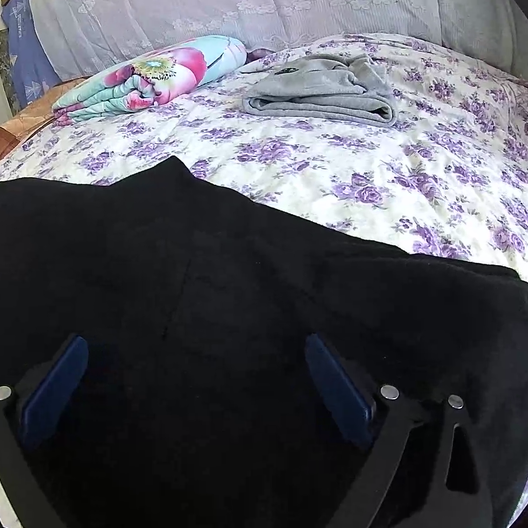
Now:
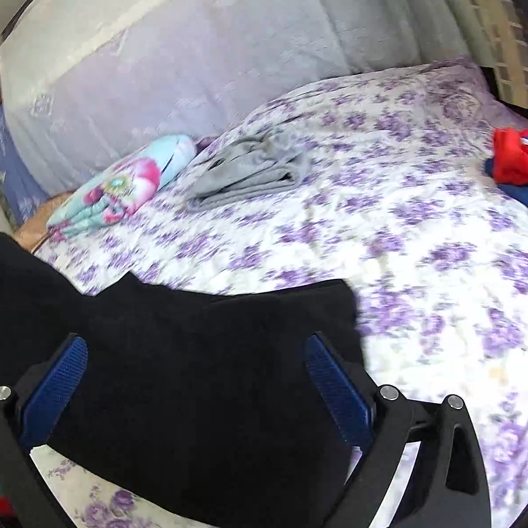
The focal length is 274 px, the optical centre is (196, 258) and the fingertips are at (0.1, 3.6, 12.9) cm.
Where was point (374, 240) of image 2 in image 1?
[499, 228]
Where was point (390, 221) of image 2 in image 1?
[505, 213]
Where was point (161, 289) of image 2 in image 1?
[231, 195]
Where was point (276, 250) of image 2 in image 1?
[395, 191]
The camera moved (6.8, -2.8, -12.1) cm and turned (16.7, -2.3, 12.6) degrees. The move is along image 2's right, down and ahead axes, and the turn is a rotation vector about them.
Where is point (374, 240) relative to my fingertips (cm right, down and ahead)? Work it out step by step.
Same point in image 1: (499, 228)
Lens distortion: too large to triangulate
Depth ≈ 24.4 cm
Right of the camera ≈ 18.7 cm
Down from the camera ≈ -1.8 cm
From the fingertips = (right, down, depth) − fingertips = (18.7, -1.8, 24.4) − (0.1, 3.6, 12.9) = (18.6, -5.4, 11.5) cm
Is that point where the fingertips would close? no
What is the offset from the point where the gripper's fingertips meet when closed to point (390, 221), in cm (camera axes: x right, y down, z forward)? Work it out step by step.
Same point in image 1: (505, 213)
Lens distortion: too large to triangulate
Depth ≈ 25.3 cm
Right of the camera ≈ 22.1 cm
Down from the camera ≈ -4.1 cm
From the fingertips = (right, down, depth) − fingertips = (22.1, -4.1, 25.3) − (0.1, 3.6, 12.9) = (22.0, -7.7, 12.4) cm
Is that point where the fingertips would close? no
